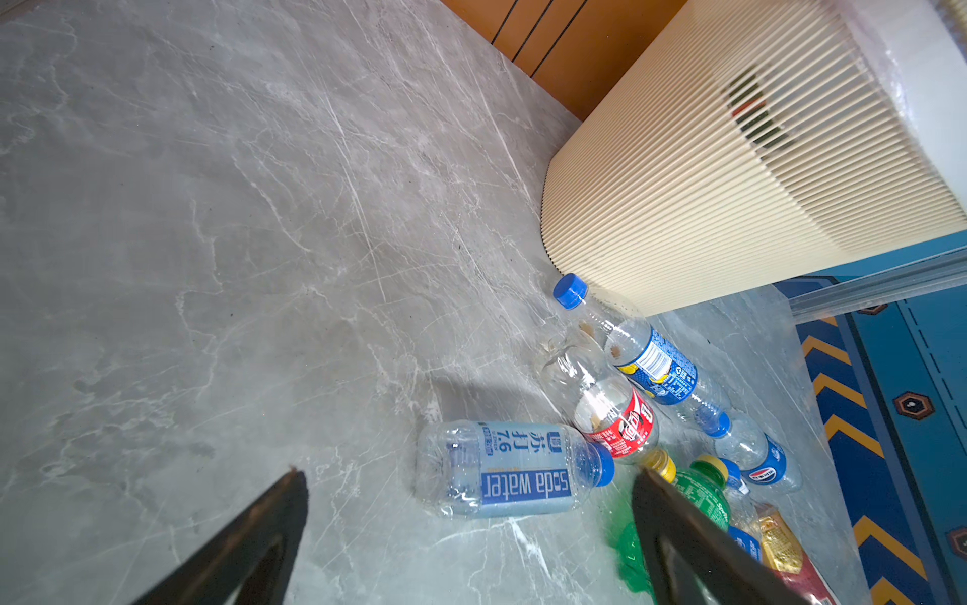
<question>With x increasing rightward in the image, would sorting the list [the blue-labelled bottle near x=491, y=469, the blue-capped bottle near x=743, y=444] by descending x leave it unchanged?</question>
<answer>no</answer>
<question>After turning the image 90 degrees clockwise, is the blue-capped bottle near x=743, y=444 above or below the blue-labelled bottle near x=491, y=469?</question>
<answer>below</answer>
